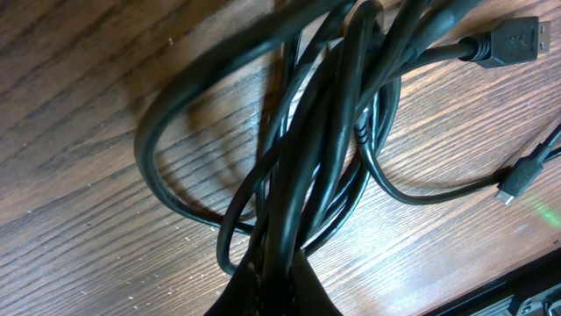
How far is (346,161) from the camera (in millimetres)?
134

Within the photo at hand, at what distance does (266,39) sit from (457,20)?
0.223ft

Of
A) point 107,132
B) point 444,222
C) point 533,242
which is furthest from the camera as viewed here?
point 533,242

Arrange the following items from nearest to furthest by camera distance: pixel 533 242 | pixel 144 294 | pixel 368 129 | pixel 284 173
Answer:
pixel 284 173 < pixel 368 129 < pixel 144 294 < pixel 533 242

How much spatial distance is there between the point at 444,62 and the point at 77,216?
0.160m

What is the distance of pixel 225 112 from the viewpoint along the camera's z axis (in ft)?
0.336

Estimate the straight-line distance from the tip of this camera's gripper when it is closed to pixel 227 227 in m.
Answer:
0.037

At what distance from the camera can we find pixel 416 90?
0.121 m

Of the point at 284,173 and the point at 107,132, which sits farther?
the point at 107,132

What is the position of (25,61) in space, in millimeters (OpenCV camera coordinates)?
(-69, -26, 76)

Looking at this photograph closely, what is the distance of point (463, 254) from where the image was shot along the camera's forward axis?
249 millimetres

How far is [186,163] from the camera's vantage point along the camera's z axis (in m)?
0.111

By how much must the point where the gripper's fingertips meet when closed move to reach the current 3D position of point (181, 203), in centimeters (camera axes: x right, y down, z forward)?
(-4.2, -1.5, 2.7)

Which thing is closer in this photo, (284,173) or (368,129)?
(284,173)

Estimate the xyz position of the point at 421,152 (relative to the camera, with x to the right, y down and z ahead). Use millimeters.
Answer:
(72, -3, 146)

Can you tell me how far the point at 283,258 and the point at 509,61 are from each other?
116mm

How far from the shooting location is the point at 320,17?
9.0 cm

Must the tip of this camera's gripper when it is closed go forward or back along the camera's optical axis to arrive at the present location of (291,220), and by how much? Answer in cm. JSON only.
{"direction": "back", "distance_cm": 2.4}

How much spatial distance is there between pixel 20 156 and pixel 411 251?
23.2cm

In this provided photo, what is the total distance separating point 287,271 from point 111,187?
0.254 ft

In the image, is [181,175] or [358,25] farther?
[181,175]

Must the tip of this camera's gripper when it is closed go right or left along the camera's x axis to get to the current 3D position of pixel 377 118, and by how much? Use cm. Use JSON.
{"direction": "right", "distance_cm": 4.0}

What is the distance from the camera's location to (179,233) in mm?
134

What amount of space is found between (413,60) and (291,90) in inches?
1.74

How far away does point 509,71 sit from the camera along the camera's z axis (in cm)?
12.9

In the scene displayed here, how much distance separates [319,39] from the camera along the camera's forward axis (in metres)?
0.091

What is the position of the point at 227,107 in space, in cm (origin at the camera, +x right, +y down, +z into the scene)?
(-1.9, -1.8, 10.1)
